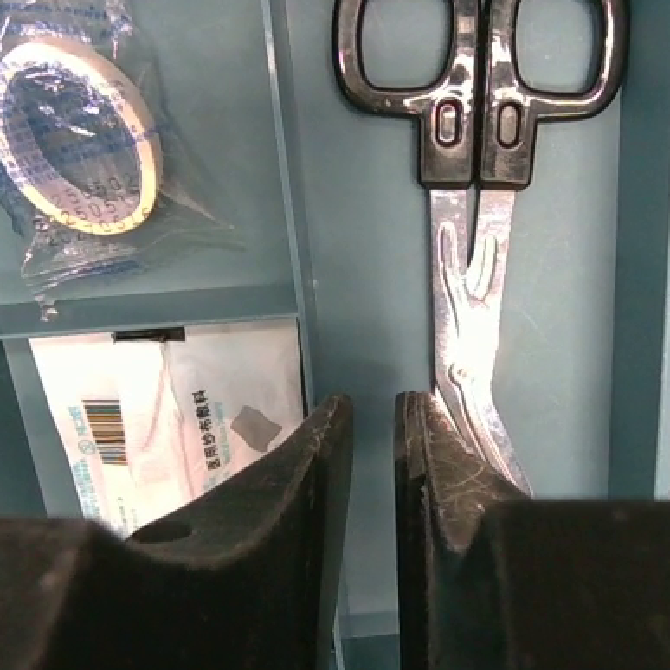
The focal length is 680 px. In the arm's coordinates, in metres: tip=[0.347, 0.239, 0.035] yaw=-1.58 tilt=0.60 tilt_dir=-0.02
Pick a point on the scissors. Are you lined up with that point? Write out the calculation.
Scissors: pixel (480, 113)
Spot straight below the gripper: (374, 375)
Error right in the image ≈ 0.023 m
Error up in the image ≈ 0.062 m
Image right, in the arm's axes = (cos(yaw), sin(yaw)) = (cos(-1.58), sin(-1.58)) = (-0.009, -1.000)
Image up, in the arm's axes = (-sin(yaw), cos(yaw)) = (1.000, -0.009)
Move = error right × image right + error up × image up = 0.023 × (-0.009, -1.000) + 0.062 × (1.000, -0.009) = (0.062, -0.024) m
Target = tip + move = (0.347, 0.239) + (0.062, -0.024) = (0.409, 0.215) m
Length of the move = √(0.062² + (-0.024)²) = 0.066 m
Lined up (within 0.02 m)? 0.066 ≥ 0.02, so no
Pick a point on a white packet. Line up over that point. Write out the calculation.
White packet: pixel (160, 421)
Spot straight below the gripper: (374, 375)
Error right in the image ≈ -0.051 m
Error up in the image ≈ -0.008 m
Image right, in the arm's axes = (cos(yaw), sin(yaw)) = (cos(-1.58), sin(-1.58)) = (-0.009, -1.000)
Image up, in the arm's axes = (-sin(yaw), cos(yaw)) = (1.000, -0.009)
Move = error right × image right + error up × image up = -0.051 × (-0.009, -1.000) + (-0.008) × (1.000, -0.009) = (-0.008, 0.051) m
Target = tip + move = (0.347, 0.239) + (-0.008, 0.051) = (0.339, 0.290) m
Length of the move = √((-0.008)² + 0.051²) = 0.052 m
Lined up before moving (within 0.02 m)? 0.052 ≥ 0.02, so no
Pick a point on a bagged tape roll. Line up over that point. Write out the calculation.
Bagged tape roll: pixel (64, 201)
Spot straight below the gripper: (374, 375)
Error right in the image ≈ -0.061 m
Error up in the image ≈ 0.044 m
Image right, in the arm's axes = (cos(yaw), sin(yaw)) = (cos(-1.58), sin(-1.58)) = (-0.009, -1.000)
Image up, in the arm's axes = (-sin(yaw), cos(yaw)) = (1.000, -0.009)
Move = error right × image right + error up × image up = -0.061 × (-0.009, -1.000) + 0.044 × (1.000, -0.009) = (0.045, 0.061) m
Target = tip + move = (0.347, 0.239) + (0.045, 0.061) = (0.392, 0.300) m
Length of the move = √(0.045² + 0.061²) = 0.076 m
Lined up before moving (within 0.02 m)? 0.076 ≥ 0.02, so no
